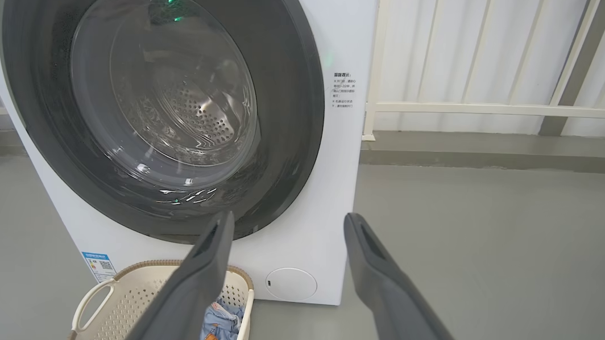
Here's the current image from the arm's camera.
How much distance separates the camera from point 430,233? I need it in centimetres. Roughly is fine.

Around 83 cm.

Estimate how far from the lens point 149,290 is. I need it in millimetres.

The camera is 551 mm from point 149,290.

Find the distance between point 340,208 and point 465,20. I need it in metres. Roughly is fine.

Around 1.01 m, point to point.

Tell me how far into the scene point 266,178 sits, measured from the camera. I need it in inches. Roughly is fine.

Maybe 16 in.

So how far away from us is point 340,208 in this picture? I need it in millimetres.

Point 340,208 sits about 465 mm away.

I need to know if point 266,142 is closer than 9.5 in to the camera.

no

